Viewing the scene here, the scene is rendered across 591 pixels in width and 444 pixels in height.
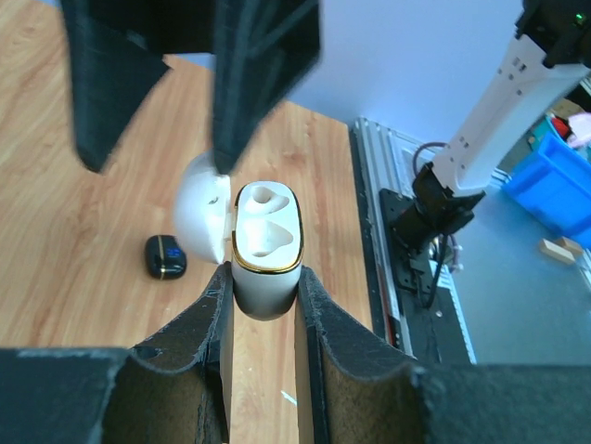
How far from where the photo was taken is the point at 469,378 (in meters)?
0.03

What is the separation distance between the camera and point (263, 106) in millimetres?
146

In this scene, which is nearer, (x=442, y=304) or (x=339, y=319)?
(x=339, y=319)

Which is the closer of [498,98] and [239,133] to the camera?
[239,133]

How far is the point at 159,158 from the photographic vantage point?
535 mm

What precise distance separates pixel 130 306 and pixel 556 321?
2.297ft

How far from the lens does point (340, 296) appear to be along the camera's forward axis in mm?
532

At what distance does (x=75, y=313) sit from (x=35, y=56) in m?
0.40

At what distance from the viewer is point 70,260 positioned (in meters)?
0.40

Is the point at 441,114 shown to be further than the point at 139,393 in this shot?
Yes

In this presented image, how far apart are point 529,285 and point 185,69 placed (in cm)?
72.5

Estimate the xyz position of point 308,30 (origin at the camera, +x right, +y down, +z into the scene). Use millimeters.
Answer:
(5, -77, 161)

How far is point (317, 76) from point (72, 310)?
1.971 ft

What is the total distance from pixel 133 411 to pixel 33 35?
0.71 m

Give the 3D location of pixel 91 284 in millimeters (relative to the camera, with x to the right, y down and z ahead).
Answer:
(-207, 63, 392)

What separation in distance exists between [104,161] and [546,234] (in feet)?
3.21

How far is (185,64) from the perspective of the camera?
0.69 m

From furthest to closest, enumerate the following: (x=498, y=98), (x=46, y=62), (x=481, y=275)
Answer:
(x=481, y=275) > (x=46, y=62) > (x=498, y=98)

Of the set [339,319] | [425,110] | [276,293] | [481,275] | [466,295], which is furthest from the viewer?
[425,110]

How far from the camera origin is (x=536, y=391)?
34mm

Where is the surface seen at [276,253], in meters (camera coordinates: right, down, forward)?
(-0.006, 0.009, 0.118)

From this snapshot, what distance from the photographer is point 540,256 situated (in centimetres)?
82.9

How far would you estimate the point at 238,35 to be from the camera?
0.12m
